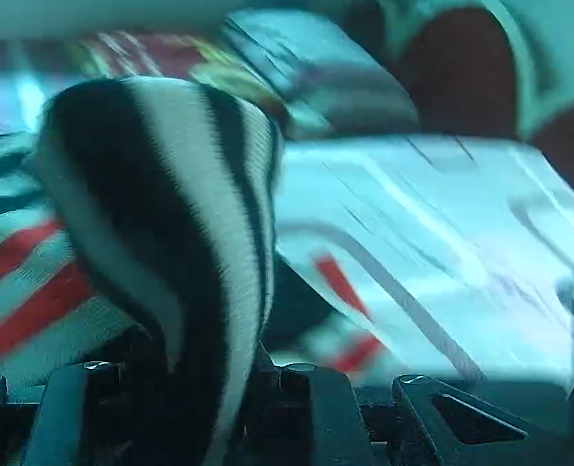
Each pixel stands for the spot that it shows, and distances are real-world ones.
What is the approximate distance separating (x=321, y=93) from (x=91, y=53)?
0.694 meters

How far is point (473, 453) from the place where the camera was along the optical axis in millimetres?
72

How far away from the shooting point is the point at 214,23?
1901 millimetres

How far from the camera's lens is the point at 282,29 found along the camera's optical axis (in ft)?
5.397

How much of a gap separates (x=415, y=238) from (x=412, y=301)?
107mm

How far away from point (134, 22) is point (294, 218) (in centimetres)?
159.6

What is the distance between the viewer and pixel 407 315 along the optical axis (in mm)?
352

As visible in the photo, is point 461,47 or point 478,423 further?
point 461,47

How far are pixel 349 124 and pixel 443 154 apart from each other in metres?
0.832

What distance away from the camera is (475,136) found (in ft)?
5.438

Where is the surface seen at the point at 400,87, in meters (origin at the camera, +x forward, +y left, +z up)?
(1.619, -0.382, 0.467)

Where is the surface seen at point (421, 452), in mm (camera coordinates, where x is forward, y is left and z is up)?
(78, -23, -36)

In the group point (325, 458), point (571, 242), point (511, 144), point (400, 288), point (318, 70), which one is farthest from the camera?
point (318, 70)

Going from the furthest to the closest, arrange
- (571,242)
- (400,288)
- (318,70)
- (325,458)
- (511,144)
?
(318,70) → (511,144) → (571,242) → (400,288) → (325,458)

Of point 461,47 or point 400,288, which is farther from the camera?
point 461,47

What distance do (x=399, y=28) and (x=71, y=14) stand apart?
1231mm

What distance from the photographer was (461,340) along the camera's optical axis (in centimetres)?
34.8

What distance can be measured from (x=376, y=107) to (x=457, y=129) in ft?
1.210

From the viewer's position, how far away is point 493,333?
0.369 m

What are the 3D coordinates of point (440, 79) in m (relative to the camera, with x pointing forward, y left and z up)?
(1.758, -0.567, 0.543)

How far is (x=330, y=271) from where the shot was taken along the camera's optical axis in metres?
0.370

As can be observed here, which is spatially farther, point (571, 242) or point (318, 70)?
point (318, 70)

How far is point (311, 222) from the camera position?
1.405 feet
